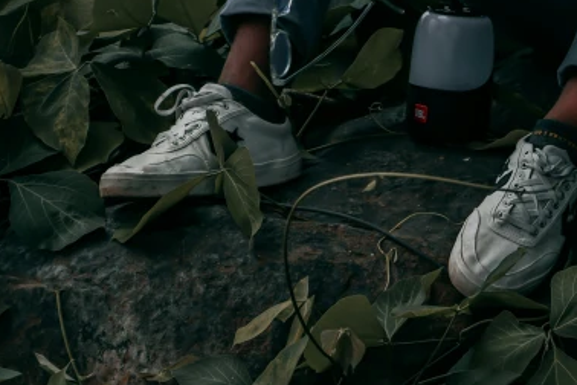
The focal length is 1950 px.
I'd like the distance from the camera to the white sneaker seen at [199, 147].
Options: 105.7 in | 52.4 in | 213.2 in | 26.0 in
105.7 in
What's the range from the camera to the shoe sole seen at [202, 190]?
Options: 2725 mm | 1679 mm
2725 mm
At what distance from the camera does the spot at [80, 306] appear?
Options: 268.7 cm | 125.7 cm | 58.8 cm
268.7 cm
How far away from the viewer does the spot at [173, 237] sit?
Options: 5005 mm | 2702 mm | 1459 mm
2702 mm
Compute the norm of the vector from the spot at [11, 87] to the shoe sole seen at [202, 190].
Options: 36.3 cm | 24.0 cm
36.3 cm
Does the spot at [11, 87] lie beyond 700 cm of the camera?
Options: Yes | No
No
